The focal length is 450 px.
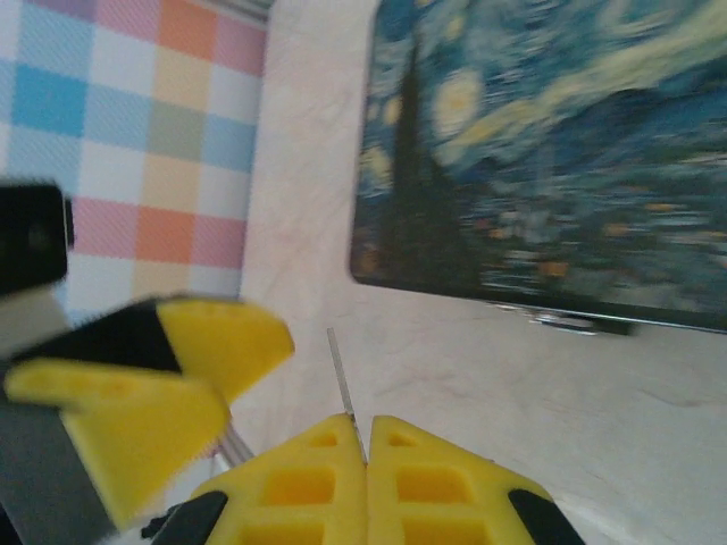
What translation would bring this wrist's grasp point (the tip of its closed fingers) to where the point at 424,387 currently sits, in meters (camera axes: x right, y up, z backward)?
(0.049, -0.051, -0.246)

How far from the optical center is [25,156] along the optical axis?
63.8cm

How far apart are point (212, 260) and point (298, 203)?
0.283 meters

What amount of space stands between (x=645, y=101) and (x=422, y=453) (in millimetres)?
128

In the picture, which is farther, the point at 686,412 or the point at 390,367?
the point at 390,367

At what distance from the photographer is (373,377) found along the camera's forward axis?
0.397 m

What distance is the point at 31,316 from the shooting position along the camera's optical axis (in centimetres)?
17.0

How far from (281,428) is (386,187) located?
0.410m

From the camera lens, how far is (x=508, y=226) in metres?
0.175

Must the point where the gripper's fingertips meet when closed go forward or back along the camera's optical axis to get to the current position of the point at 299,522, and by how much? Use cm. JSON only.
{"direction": "back", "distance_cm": 3.5}

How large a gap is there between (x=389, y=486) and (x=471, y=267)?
0.138 metres

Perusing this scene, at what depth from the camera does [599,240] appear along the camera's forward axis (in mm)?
143

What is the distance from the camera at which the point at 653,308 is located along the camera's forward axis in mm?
128

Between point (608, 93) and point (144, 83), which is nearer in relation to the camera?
point (608, 93)

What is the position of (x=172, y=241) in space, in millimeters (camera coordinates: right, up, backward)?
(-313, 55, -748)

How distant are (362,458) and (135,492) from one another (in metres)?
0.080

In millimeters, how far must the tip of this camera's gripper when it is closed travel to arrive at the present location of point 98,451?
72

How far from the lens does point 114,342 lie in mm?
193

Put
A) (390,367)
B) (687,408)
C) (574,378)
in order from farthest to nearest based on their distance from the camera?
(390,367)
(574,378)
(687,408)

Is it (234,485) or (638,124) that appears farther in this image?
(638,124)

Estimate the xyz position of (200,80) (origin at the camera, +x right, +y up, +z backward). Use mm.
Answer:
(-268, 330, -754)

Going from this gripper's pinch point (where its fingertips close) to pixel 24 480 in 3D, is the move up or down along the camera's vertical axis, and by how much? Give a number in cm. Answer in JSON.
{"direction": "down", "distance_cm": 2.0}

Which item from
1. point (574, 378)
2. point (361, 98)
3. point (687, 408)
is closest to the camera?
point (687, 408)

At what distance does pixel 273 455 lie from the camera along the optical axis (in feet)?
0.242

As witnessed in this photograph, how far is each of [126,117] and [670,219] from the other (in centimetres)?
77.0

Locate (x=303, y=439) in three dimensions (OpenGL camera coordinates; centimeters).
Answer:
(-1.0, -2.9, -7.9)

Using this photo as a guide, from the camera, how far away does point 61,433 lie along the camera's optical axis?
113 millimetres
